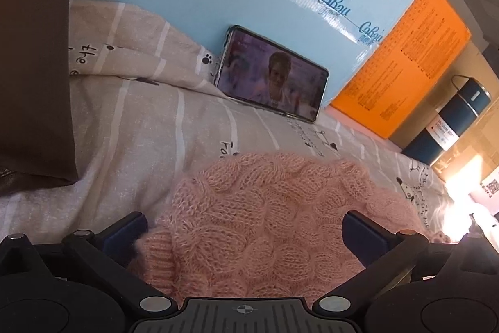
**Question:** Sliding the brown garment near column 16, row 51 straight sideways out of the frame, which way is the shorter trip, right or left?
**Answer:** Left

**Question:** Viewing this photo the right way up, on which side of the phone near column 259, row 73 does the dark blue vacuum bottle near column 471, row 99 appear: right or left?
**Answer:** Right

